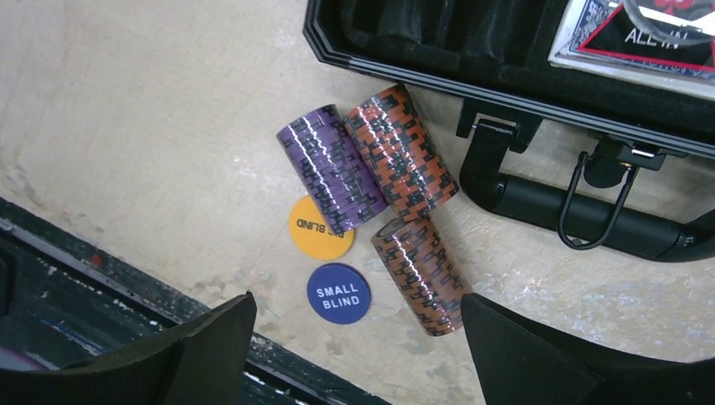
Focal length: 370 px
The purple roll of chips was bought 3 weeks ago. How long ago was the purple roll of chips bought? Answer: The purple roll of chips was bought 3 weeks ago.
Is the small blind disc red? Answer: No, the small blind disc is blue.
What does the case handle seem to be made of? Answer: The case handle seems to be made of black plastic.
please estimate depth for the blue button at pixel (340, 292)
(in cm) Return JSON. Answer: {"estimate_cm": 26}
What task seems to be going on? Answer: The gripper seems to be packing or unpacking a poker set.
